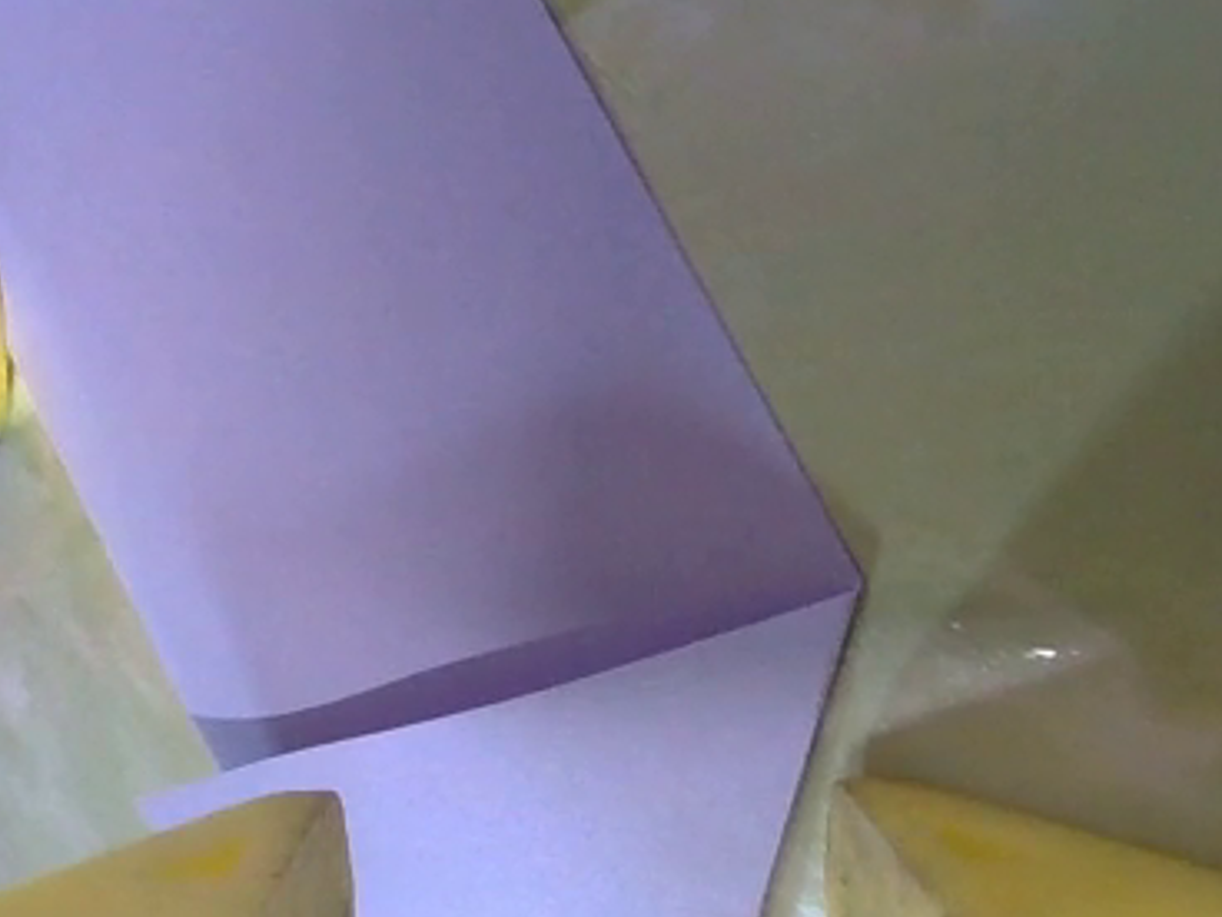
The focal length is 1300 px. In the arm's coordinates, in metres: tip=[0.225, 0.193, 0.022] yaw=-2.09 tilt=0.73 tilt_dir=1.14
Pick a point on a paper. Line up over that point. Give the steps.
Paper: pixel (413, 430)
Where the gripper would land: (685, 752)
Error right in the picture ≈ -0.027 m
Error up in the picture ≈ 0.019 m
Picture right, in the arm's axes = (cos(yaw), sin(yaw)) = (cos(-2.09), sin(-2.09)) = (-0.496, -0.868)
Picture up, in the arm's axes = (-sin(yaw), cos(yaw)) = (0.868, -0.496)
Move = error right · picture right + error up · picture up = -0.027 · (-0.496, -0.868) + 0.019 · (0.868, -0.496) = (0.030, 0.014) m
New position = tip + move = (0.225, 0.193) + (0.030, 0.014) = (0.255, 0.207) m
Distance to move = √(0.030² + 0.014²) = 0.033 m
Lined up before moving (within 0.02 m)? 0.033 ≥ 0.02, so no
